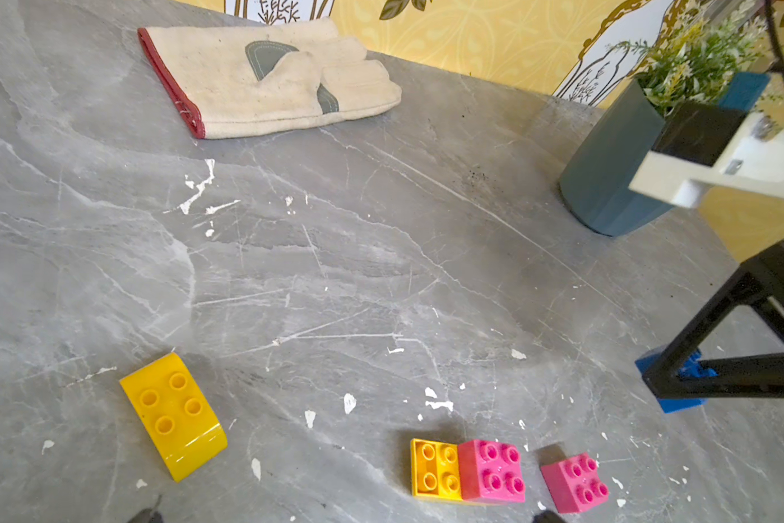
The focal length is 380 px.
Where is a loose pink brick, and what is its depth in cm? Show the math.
Location: (574, 481)
Endpoints: (550, 494), (598, 474)
Size in the image = √((598 - 550)² + (494 - 474)²) = 52 px
Real size ≈ 3.6 cm
Distance from the camera = focal length · real size / size in the image = 380 · 3.6 / 52 = 26.3 cm
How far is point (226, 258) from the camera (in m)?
0.278
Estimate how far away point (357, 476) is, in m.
0.238
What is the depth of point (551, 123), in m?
0.568
